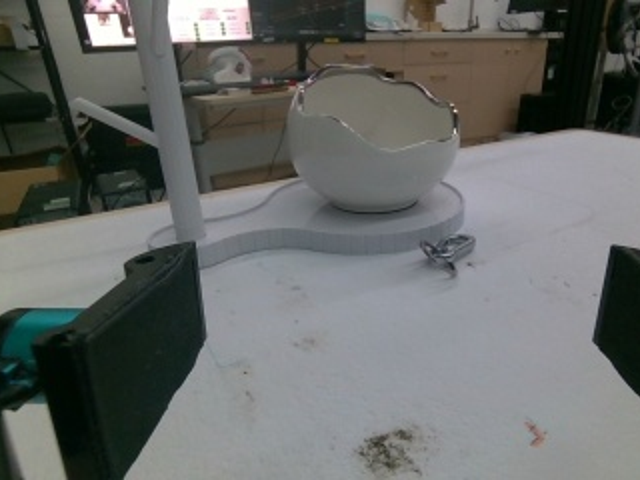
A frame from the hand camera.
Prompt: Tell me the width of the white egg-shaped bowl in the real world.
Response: That'd be about 127 millimetres.

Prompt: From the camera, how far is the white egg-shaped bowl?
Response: 394 millimetres, roughly.

